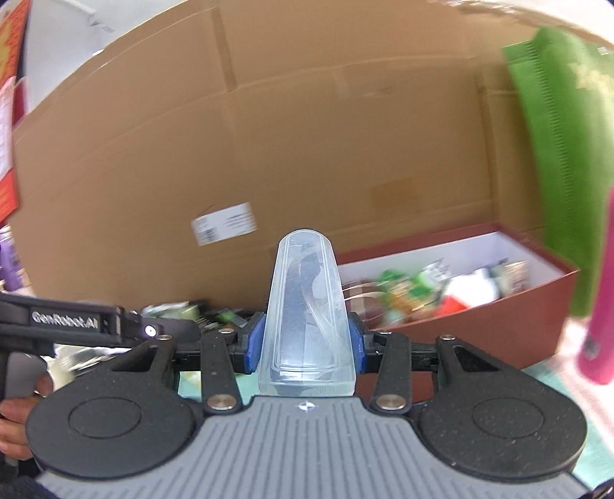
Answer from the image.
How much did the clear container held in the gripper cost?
Can't tell from the photo
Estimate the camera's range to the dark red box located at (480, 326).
18.4 centimeters
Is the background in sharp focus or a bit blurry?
A bit blurry
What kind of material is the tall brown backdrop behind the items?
Cardboard
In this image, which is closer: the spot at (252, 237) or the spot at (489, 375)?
the spot at (489, 375)
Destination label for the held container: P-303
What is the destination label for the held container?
The destination label for the held container is P-303.
